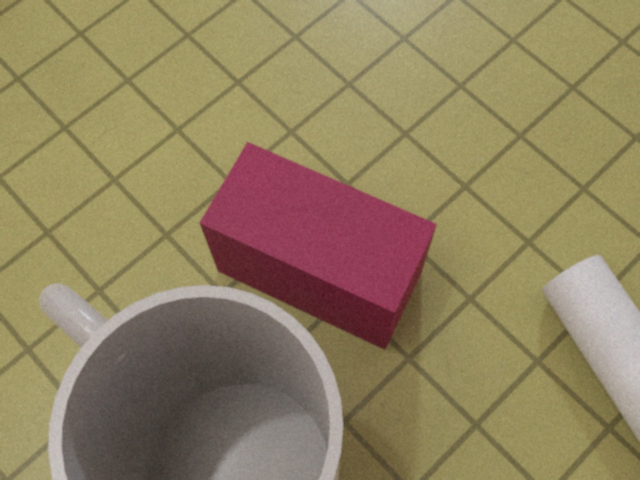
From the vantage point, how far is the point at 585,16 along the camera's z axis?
14.19 inches

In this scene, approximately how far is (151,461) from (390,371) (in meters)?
0.09

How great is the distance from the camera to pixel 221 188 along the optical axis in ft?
0.91

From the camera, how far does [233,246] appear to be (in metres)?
0.28

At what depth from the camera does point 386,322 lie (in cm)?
27.2

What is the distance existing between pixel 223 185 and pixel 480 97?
130 mm

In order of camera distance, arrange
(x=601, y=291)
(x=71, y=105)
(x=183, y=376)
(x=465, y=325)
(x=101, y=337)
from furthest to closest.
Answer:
(x=71, y=105)
(x=465, y=325)
(x=601, y=291)
(x=183, y=376)
(x=101, y=337)

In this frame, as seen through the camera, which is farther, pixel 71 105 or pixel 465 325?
pixel 71 105

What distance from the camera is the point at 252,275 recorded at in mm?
299

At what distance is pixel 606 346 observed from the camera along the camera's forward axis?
0.28 meters

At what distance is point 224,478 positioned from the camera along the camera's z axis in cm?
28.4

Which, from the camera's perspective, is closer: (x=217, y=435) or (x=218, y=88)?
(x=217, y=435)

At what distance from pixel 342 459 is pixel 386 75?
16.3 cm

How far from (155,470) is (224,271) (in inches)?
3.05

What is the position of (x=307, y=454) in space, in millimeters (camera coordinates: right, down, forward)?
(-4, 76, 286)

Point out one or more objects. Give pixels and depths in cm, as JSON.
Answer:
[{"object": "block", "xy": [316, 243], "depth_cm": 26.8}]

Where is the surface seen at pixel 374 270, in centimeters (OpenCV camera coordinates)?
(1.8, 1.0, 26.5)

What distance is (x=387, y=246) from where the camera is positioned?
0.878 ft
